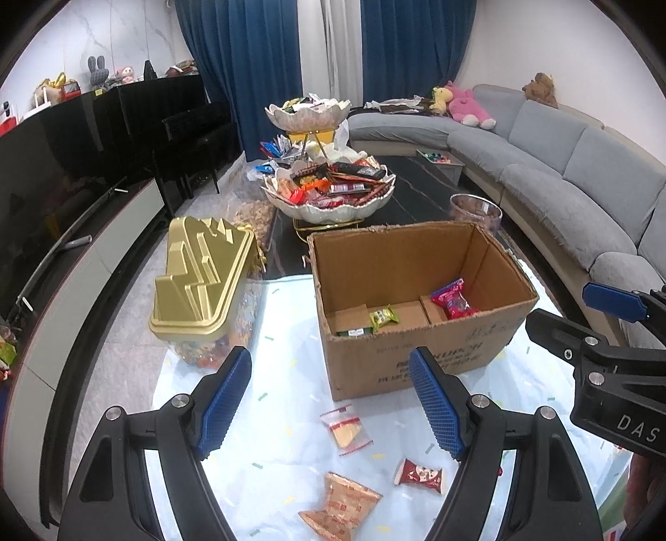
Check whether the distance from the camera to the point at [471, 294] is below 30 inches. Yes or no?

Yes

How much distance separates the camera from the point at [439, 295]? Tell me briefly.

I'd estimate 14.8 inches.

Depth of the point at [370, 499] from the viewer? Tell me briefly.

It's 7.5 inches away.

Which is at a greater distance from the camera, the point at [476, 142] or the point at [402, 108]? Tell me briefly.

The point at [402, 108].

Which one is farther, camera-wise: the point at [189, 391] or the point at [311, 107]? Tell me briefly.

The farther one is the point at [311, 107].

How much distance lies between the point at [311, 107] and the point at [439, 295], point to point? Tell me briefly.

That's roughly 16.7 inches.

